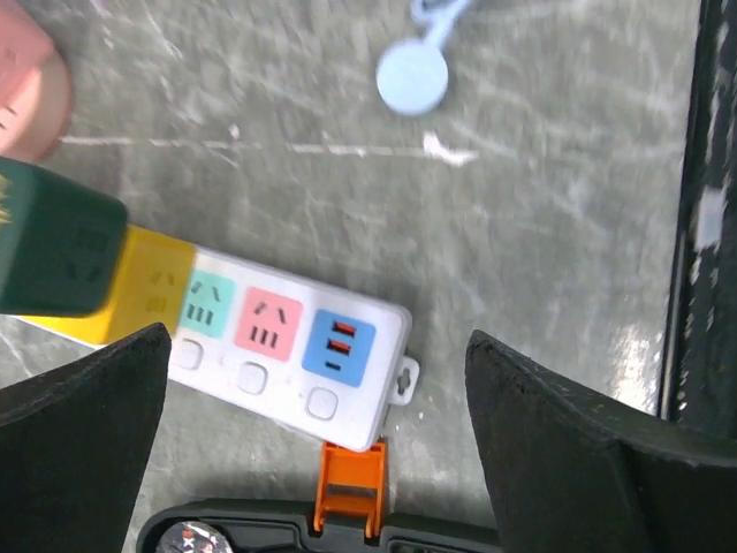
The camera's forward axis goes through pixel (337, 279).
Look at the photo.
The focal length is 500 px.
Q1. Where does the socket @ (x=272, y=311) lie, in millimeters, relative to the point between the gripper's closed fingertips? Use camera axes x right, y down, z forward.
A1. (-30, 0, 125)

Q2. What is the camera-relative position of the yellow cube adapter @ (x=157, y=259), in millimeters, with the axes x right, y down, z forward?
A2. (-95, -10, 262)

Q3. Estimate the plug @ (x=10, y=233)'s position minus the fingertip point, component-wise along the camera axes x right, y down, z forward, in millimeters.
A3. (-112, -34, 29)

